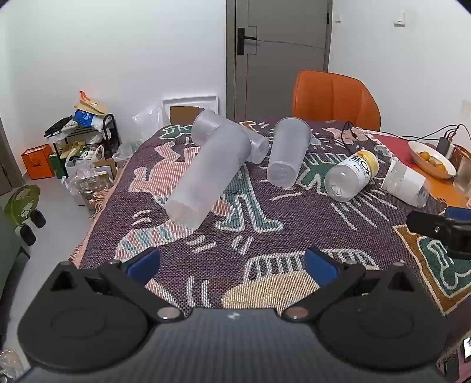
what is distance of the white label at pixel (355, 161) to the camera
32.6 cm.
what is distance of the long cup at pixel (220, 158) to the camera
32.5 cm.
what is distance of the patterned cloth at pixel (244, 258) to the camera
25.6 cm.
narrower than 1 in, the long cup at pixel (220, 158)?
No.
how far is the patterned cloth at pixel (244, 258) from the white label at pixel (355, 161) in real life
24.5 cm.
